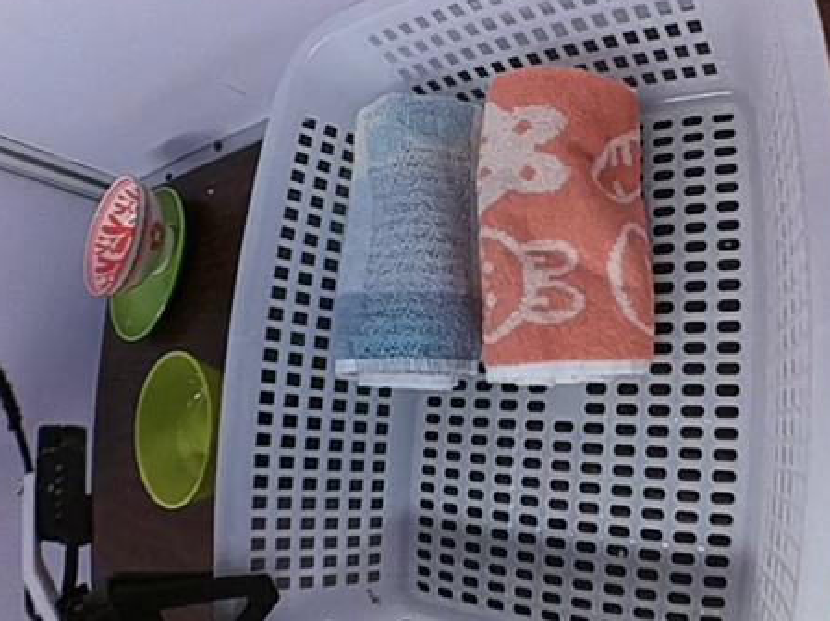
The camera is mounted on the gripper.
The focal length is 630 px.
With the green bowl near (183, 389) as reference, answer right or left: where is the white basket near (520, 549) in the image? right
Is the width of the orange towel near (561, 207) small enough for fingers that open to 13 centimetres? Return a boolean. true
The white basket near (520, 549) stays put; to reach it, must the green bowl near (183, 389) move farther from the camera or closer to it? closer
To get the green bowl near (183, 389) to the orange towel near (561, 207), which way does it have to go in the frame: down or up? up
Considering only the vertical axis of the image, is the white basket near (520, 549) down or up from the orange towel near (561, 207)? down
